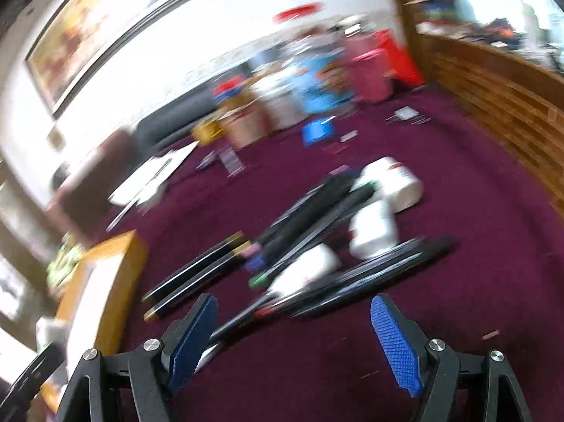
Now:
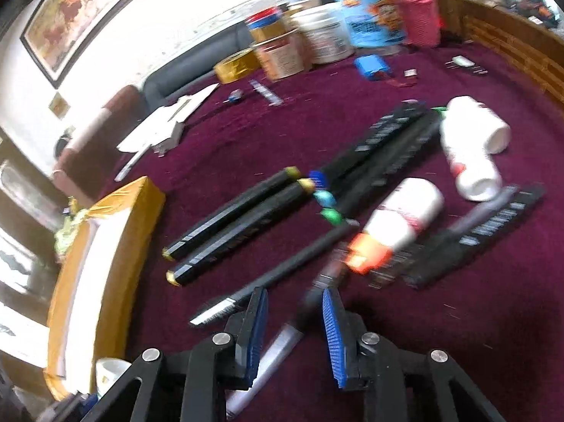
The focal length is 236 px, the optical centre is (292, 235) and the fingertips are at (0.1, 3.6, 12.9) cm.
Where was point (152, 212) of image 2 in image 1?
[137, 263]
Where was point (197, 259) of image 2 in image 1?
[164, 303]
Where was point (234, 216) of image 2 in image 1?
[194, 271]
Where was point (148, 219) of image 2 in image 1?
[134, 269]
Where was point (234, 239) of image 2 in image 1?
[192, 288]
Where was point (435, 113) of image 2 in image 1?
[346, 182]
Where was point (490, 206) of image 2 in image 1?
[374, 262]
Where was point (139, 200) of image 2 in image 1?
[127, 251]
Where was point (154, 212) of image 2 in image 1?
[138, 263]
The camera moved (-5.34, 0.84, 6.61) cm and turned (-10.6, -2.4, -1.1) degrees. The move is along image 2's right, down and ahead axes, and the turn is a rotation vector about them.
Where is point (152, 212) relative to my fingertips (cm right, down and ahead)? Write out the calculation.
Match in image 1: (137, 263)
Lens distortion: too large to triangulate
Depth: about 24.6 cm
Right of the camera: about -16.7 cm
Down from the camera: about -2.7 cm
Offset = (right, down, depth) - fingertips = (-16.7, -2.7, 24.6) - (0.1, 3.6, 12.9) = (-16.8, -6.3, 11.7) cm
Would closing now pinch that exact spot? no
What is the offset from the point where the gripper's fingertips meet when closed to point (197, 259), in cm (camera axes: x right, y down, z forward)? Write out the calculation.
Match in image 1: (164, 303)
Lens distortion: too large to triangulate
Depth: about 18.0 cm
Right of the camera: about -7.7 cm
Down from the camera: about 2.0 cm
Offset = (right, down, depth) - fingertips = (-7.7, 2.0, 18.0) - (0.1, 3.6, 12.9) = (-7.8, -1.6, 5.1) cm
Would closing now pinch that exact spot? no
